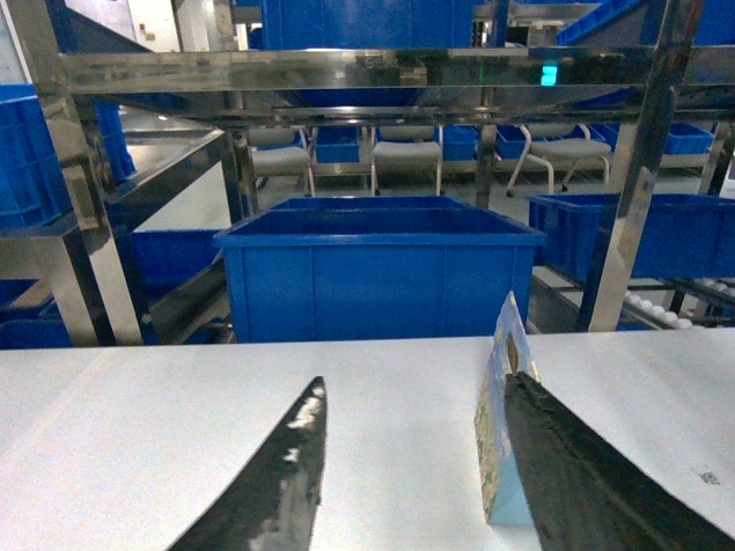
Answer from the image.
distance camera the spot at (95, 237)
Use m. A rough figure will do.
0.58 m

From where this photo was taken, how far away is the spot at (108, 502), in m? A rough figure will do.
0.41 m

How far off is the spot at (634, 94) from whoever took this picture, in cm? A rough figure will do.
52 cm

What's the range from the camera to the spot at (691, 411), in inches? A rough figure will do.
19 in

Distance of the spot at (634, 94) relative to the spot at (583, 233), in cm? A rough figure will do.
56 cm

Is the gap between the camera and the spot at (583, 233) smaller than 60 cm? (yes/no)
No

